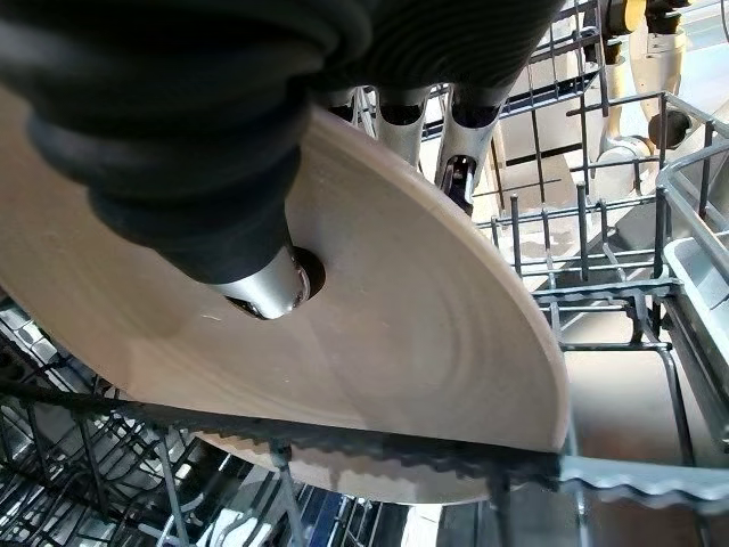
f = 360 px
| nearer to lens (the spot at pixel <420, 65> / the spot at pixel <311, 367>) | The spot at pixel <420, 65> |
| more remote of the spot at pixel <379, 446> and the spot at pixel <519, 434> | The spot at pixel <379, 446> |
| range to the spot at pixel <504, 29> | 6.3 centimeters |
